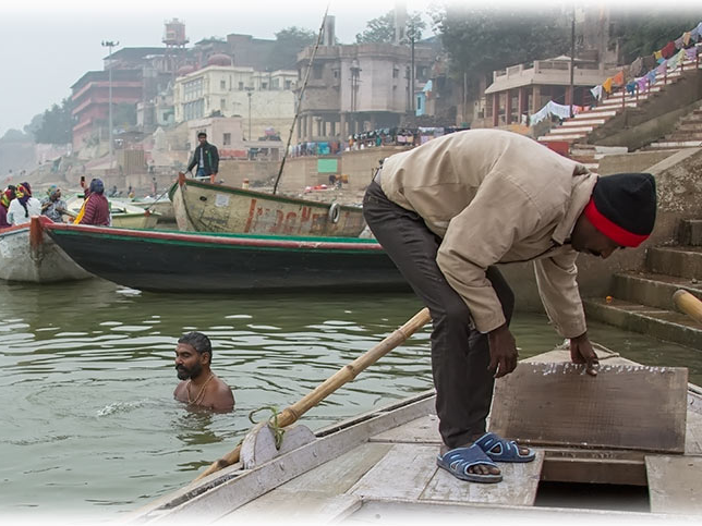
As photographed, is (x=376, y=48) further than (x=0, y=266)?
Yes

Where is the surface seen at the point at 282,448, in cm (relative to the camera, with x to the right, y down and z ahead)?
(-25, 67, 325)

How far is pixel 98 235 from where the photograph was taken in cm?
1086

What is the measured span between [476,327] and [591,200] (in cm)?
58

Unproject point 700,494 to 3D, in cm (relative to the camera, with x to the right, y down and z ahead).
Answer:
(115, 76, 294)

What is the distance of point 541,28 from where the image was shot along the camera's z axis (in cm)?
4696

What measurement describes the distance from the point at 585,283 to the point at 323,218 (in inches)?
247

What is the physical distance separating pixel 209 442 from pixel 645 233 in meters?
2.93

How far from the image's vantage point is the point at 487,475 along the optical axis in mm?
3087

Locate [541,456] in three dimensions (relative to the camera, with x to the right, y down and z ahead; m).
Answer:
(0.72, 0.73, 3.37)

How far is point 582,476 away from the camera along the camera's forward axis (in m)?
3.39

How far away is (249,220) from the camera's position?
1390 cm

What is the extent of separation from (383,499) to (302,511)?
25 centimetres

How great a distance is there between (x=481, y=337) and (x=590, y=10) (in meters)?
44.7

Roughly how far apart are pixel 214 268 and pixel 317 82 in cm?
5451

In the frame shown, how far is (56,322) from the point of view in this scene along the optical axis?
31.2 ft

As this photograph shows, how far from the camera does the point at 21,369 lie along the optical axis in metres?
7.10

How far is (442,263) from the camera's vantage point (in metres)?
3.03

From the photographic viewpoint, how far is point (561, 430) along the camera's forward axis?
3612mm

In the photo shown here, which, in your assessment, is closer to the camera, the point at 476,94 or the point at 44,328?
the point at 44,328

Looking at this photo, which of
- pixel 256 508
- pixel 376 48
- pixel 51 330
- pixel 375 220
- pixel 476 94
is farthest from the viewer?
pixel 376 48

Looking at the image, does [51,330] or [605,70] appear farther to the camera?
[605,70]

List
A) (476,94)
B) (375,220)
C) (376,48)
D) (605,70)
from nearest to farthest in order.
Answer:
(375,220) → (605,70) → (476,94) → (376,48)
